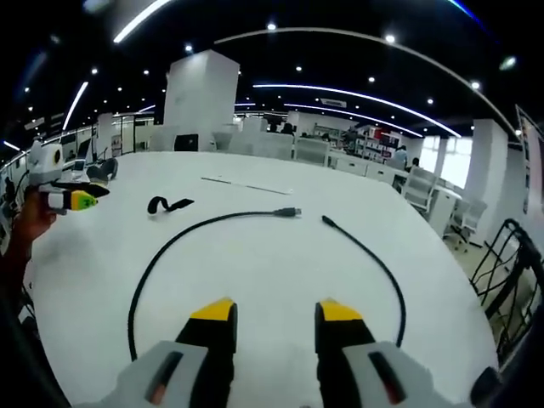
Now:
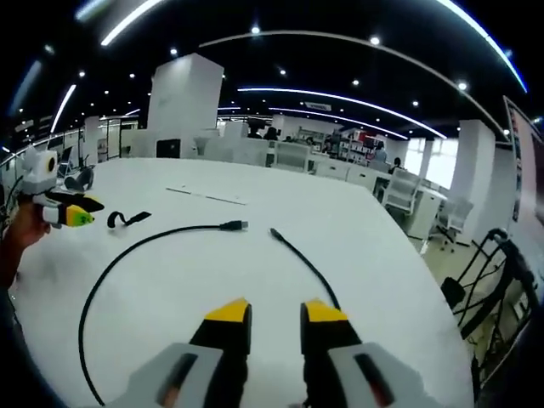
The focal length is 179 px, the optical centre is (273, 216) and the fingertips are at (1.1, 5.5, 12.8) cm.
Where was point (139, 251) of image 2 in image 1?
[192, 236]
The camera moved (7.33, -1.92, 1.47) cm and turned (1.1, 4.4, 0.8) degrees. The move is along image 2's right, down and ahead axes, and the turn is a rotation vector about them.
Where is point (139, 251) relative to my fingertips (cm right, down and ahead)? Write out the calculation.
Match in image 1: (192, 236)
Lens distortion: too large to triangulate
Estimated depth ≈ 22.8 cm
Right of the camera ≈ -21.8 cm
Down from the camera ≈ 5.7 cm
From the fingertips = (right, down, depth) − fingertips = (-21.8, 5.7, 22.8) − (1.1, 5.5, 12.8) = (-22.9, 0.2, 10.0) cm
If I closed now, would that point be between the fingertips? no
